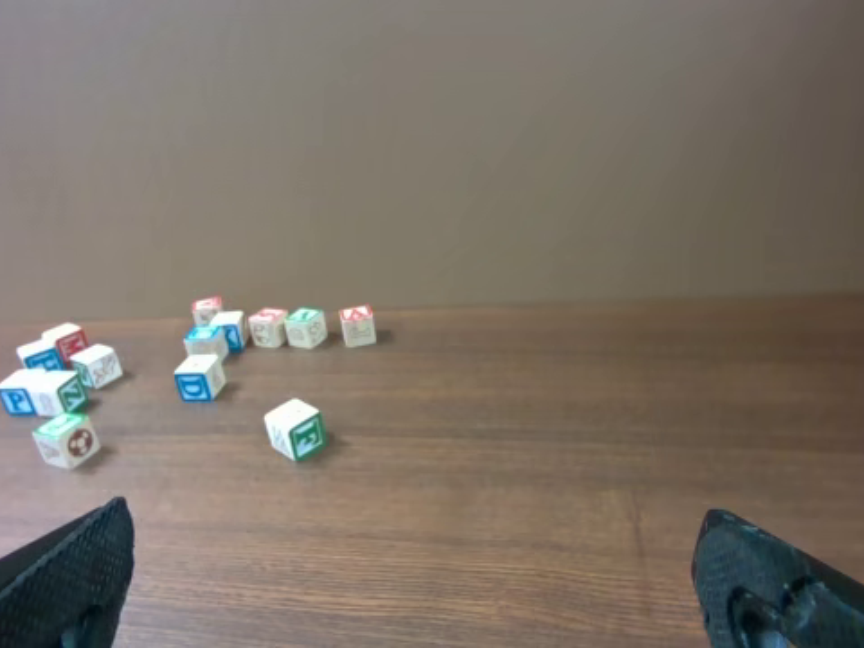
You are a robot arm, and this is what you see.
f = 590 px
Before grasping, the arm should get the bird-marked cube at pixel [200, 378] into the image centre. Should the camera yaw right or left? Format: JSON

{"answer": "left"}

Would it be wrong to deny that the green-faced cube at pixel [56, 393] is to the right of the bird-marked cube at pixel [200, 378], from the camera's perspective? Format: JSON

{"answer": "no"}

